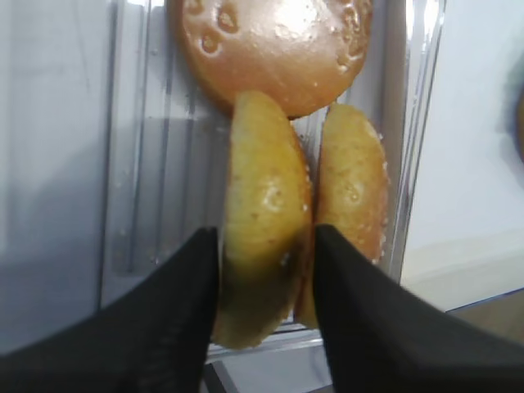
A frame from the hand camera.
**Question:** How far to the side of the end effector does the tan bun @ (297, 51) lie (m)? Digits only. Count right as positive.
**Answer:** +0.014

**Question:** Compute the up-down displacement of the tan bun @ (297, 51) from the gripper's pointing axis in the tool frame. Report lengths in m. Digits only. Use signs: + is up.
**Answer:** +0.058

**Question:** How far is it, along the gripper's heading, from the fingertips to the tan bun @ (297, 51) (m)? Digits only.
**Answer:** 0.077

